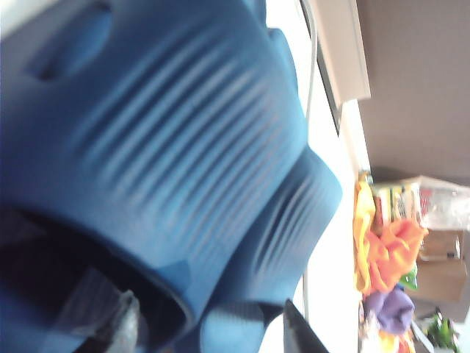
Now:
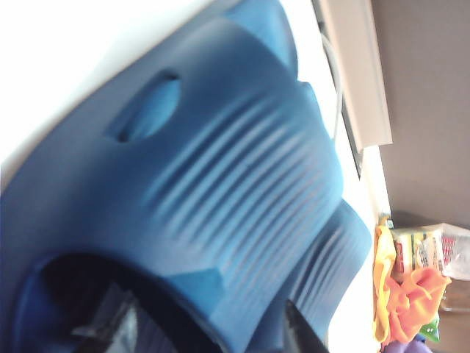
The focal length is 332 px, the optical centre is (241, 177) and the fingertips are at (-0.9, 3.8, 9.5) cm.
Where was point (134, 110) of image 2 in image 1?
[59, 44]
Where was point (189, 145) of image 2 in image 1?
[124, 82]
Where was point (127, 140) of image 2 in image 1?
[51, 78]
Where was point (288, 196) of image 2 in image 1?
[244, 141]
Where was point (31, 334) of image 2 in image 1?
out of view
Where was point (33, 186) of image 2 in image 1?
out of view
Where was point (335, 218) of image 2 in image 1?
[303, 167]
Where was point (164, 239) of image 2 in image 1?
[97, 190]
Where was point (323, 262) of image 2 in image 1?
[291, 214]
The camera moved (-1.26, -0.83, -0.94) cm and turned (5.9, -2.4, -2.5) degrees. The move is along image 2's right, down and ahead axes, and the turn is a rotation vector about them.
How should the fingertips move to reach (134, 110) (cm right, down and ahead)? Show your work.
In image 1: (59, 44)
Lens distortion: small
With the camera's turn undone = (59, 44) rotated by (-5.9, 2.4, 2.5) degrees = (88, 78)
Shift in x = 88 - 134 = -46 px
Pixels from centre = 88 - 241 = -153 px
Depth = (focal length × move right - pixels from centre × move ahead) / shift = (332 × (-1.26) - (-153) × (-0.94)) / (-46) = (-418.32 - 143.82) / (-46) = -562.14 / (-46) = 12.2 cm
Right of the camera = (x - centre x) × depth / focal length = (134 - 241) × 12.2 / 332 = -3.9 cm
Down from the camera = (y - centre y) × depth / focal length = (110 - 177) × 12.2 / 332 = -2.5 cm
Offset = (right, down, depth) - fingertips = (-3.9, -2.5, 12.2) - (-0.9, 3.8, 9.5) = (-3.0, -6.3, 2.7) cm
If I closed now, would that point be between the fingertips? no
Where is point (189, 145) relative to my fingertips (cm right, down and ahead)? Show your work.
In image 1: (124, 82)
Lens distortion: small
With the camera's turn undone = (124, 82) rotated by (-5.9, 2.4, 2.5) degrees = (145, 115)
Shift in x = 145 - 189 = -44 px
Pixels from centre = 145 - 241 = -96 px
Depth = (focal length × move right - pixels from centre × move ahead) / shift = (332 × (-1.26) - (-96) × (-0.94)) / (-44) = (-418.32 - 90.24) / (-44) = -508.56 / (-44) = 11.6 cm
Right of the camera = (x - centre x) × depth / focal length = (189 - 241) × 11.6 / 332 = -1.8 cm
Down from the camera = (y - centre y) × depth / focal length = (145 - 177) × 11.6 / 332 = -1.1 cm
Offset = (right, down, depth) - fingertips = (-1.8, -1.1, 11.6) - (-0.9, 3.8, 9.5) = (-0.9, -4.9, 2.1) cm
If I closed now, would that point be between the fingertips? no
